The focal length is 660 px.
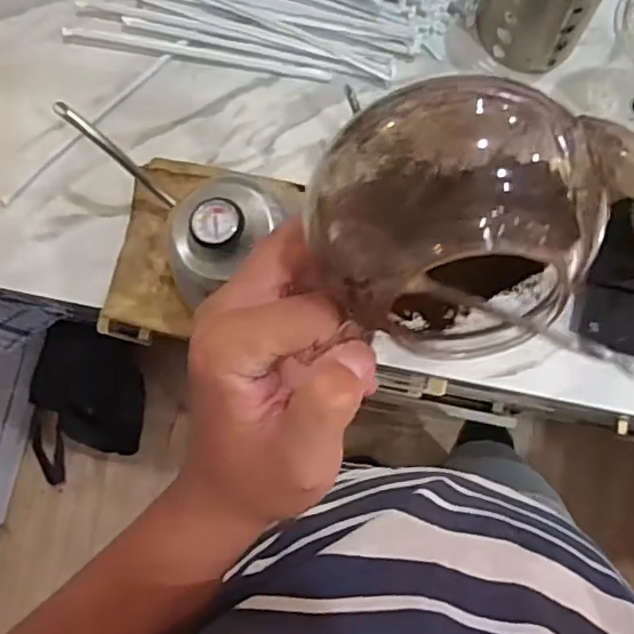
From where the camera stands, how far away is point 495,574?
31.0 cm

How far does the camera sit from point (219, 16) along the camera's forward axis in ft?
2.06

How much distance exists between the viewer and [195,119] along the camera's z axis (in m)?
0.64

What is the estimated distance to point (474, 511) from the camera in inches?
14.41

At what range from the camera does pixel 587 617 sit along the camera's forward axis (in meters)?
0.30

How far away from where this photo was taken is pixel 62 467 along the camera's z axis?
1376 millimetres

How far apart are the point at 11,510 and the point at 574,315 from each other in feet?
4.19

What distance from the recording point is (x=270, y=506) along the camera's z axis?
0.27 m

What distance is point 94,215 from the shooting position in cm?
64.2

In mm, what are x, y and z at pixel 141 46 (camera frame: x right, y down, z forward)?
(-163, -255, 641)

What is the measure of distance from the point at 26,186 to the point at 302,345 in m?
0.48

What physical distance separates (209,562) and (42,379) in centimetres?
119.5

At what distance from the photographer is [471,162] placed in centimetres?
25.5

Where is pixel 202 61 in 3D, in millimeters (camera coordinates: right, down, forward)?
(-105, -242, 636)

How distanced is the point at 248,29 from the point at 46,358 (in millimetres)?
956

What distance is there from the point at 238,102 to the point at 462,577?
48.6 cm

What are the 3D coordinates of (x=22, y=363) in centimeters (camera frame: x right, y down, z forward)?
(-56.3, 8.9, 134.9)

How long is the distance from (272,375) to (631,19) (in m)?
0.42
